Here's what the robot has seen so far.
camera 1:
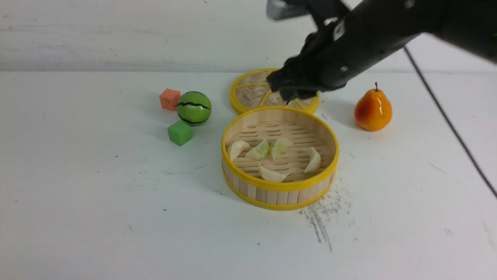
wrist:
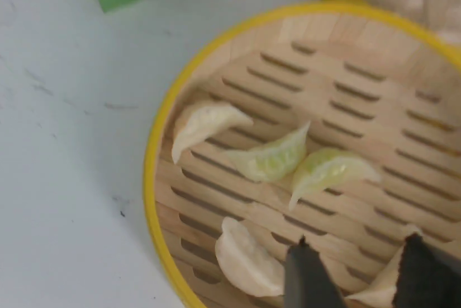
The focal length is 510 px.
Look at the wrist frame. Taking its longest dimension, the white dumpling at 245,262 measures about 4.9 cm.
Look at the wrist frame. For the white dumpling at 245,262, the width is 3.1 cm.
